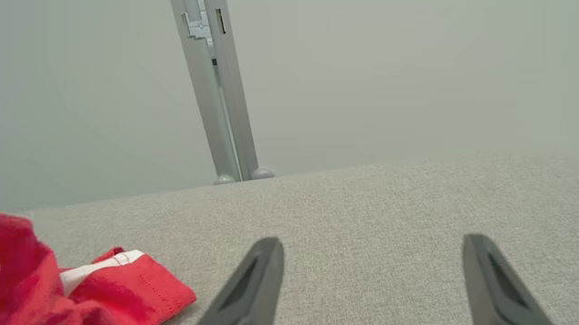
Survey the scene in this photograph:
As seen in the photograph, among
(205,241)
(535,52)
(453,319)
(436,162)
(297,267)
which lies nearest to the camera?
(453,319)

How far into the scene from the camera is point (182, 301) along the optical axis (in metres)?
0.280

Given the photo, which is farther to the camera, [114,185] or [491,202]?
[114,185]

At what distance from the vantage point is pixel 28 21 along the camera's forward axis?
713mm

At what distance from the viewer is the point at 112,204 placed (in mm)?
468

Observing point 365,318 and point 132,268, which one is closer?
point 365,318

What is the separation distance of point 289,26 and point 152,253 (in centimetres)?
48.4

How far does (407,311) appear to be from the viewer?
0.845 feet

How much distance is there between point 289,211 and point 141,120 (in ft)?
1.509

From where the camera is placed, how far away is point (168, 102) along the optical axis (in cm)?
76.8

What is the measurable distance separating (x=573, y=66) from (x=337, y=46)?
0.433 meters

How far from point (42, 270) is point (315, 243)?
0.571 feet

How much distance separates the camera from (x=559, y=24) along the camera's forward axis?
73.8 cm

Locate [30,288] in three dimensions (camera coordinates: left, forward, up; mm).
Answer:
(138, 252, -68)

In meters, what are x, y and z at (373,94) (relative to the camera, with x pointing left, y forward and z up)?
(-0.147, 0.782, 0.117)

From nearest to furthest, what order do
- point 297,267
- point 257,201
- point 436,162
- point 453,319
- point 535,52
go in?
1. point 453,319
2. point 297,267
3. point 257,201
4. point 436,162
5. point 535,52

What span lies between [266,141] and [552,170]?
49.7 centimetres

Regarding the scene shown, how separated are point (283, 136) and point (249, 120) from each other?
63 millimetres

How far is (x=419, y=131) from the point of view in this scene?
0.810 metres

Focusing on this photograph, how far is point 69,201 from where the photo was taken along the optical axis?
0.825m

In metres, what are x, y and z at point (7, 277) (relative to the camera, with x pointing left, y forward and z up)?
(0.146, 0.247, -0.061)

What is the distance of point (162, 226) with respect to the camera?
0.402 metres

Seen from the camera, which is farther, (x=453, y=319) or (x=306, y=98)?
(x=306, y=98)
